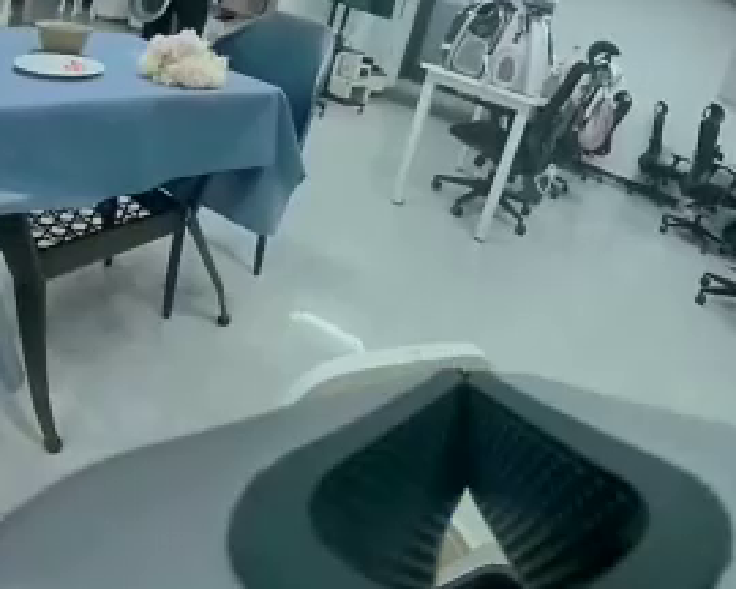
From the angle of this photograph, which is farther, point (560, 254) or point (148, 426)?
point (560, 254)

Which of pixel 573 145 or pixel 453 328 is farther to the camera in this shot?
pixel 573 145

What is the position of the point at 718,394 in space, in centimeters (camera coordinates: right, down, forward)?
(132.8, 49.0, 132.2)

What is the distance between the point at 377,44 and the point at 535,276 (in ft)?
12.240

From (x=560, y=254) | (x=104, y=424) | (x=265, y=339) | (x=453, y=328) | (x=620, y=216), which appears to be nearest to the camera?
(x=104, y=424)

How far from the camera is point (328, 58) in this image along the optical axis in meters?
1.079

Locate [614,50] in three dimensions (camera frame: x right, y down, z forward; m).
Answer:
(1.251, -1.204, 1.598)

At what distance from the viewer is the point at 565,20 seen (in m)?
3.490

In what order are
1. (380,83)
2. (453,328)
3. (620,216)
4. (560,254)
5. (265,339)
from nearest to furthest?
(265,339) → (453,328) → (560,254) → (620,216) → (380,83)

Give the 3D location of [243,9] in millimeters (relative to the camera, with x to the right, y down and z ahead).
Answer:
(-1193, -2357, 3010)

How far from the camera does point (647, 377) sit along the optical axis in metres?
1.356

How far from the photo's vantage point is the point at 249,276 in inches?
53.78

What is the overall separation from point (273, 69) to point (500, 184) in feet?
3.995

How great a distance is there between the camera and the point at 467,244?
1946 millimetres

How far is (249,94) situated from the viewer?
737 mm

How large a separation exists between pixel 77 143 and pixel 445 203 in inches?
80.31

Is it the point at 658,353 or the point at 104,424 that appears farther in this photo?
the point at 658,353

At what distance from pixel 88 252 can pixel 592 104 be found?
10.786 ft

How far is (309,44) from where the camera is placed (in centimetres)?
108.6

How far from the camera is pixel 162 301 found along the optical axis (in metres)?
1.172

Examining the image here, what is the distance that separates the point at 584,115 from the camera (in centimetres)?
266.1

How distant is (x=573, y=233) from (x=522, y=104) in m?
1.186

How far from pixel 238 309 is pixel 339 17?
3306mm
